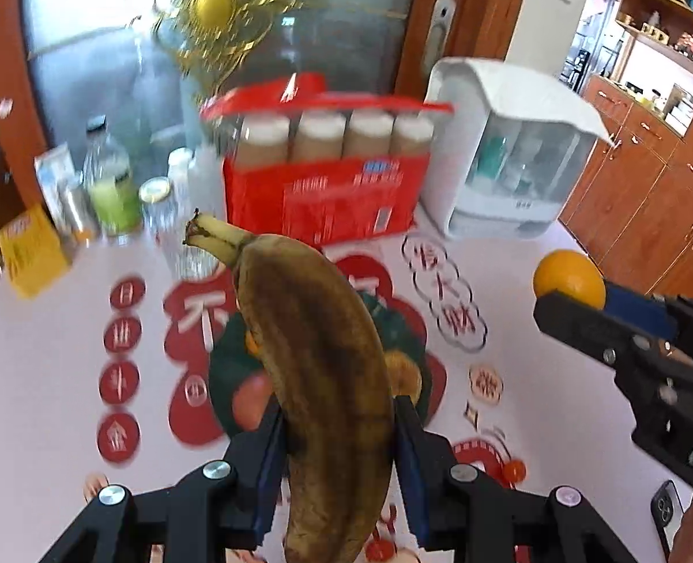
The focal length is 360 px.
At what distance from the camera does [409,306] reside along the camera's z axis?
47.5cm

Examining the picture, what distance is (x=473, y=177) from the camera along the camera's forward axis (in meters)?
0.49

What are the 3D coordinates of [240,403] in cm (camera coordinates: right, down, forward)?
(-9.6, 11.0, 29.8)

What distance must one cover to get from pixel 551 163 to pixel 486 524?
58.7 cm

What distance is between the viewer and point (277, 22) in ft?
1.37

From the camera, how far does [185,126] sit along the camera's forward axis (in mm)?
495

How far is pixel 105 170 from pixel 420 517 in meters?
0.54

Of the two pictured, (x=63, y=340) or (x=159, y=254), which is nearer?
(x=63, y=340)

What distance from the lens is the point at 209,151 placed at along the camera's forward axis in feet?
1.47

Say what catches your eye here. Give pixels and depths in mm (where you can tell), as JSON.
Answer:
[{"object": "dark green plate", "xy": [222, 363], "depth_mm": 354}, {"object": "orange", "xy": [568, 277], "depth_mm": 127}, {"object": "phone", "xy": [666, 507]}, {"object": "glass", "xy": [181, 237]}, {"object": "white plastic dispenser box", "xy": [510, 156], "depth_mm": 481}, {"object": "yellow box", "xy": [31, 257], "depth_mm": 378}]

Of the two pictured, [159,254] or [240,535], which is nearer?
[240,535]

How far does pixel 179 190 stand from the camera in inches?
19.07

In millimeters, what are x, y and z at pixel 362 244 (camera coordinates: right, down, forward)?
(24, -57, 542)

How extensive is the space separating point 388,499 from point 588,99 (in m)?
2.31

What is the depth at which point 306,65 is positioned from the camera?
19.27 inches

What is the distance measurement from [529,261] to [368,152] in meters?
0.37

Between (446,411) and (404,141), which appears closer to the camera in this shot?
(446,411)

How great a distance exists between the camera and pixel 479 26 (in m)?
0.45
